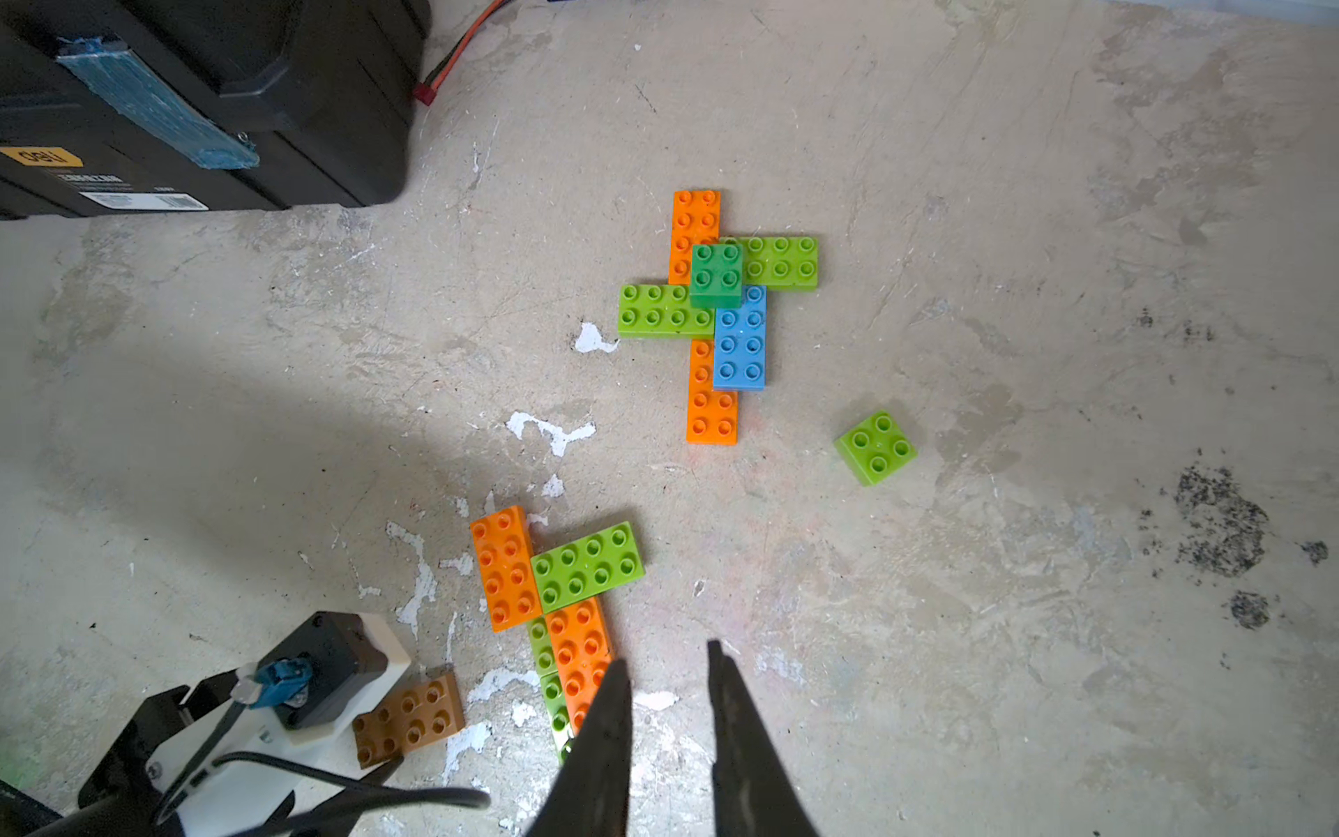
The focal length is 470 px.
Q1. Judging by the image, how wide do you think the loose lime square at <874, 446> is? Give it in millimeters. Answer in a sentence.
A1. The real-world width of the loose lime square at <874, 446> is close to 37 mm.

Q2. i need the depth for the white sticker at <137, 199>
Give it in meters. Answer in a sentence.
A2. From the lens, the white sticker at <137, 199> is about 0.365 m away.

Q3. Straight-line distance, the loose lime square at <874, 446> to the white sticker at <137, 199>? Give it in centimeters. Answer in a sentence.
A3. The loose lime square at <874, 446> and the white sticker at <137, 199> are 56.8 cm apart.

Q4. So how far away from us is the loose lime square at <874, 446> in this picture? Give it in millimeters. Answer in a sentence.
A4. From where the picture was taken, the loose lime square at <874, 446> is about 276 mm away.

